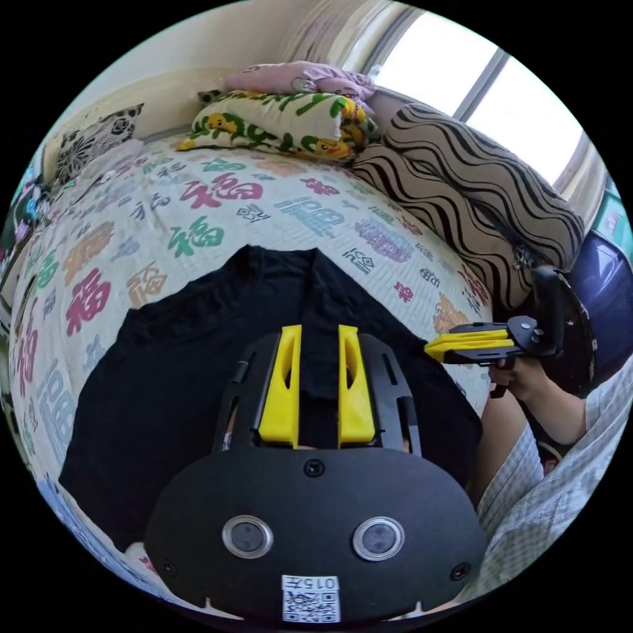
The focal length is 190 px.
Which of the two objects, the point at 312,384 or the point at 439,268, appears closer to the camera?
the point at 312,384

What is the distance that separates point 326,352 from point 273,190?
42.8cm

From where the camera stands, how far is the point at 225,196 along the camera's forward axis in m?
0.334

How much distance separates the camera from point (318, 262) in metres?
0.287

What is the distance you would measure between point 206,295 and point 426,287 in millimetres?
439

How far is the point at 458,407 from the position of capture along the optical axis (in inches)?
10.05

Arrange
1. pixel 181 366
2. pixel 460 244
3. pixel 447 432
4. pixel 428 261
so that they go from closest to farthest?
pixel 181 366
pixel 447 432
pixel 428 261
pixel 460 244

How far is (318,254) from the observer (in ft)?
0.973

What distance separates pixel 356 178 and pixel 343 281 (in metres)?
0.695

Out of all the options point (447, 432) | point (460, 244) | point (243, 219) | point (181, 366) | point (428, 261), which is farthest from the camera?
point (460, 244)

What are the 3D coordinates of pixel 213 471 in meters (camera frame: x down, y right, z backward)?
(0.047, -0.033, -0.041)

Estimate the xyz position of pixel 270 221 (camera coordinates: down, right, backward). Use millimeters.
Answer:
(-200, -95, -327)

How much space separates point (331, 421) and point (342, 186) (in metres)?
0.702

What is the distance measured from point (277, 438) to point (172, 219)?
16.65 inches

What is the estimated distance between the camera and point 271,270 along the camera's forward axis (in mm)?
257

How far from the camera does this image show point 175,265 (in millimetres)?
226

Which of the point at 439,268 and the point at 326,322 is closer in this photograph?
the point at 326,322

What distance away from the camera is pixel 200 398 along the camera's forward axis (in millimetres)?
167

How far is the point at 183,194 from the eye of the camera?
306mm

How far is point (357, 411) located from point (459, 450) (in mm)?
335

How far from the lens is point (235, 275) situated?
24.0 cm

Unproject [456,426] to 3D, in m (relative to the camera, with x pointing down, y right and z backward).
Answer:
(0.180, 0.241, -0.237)
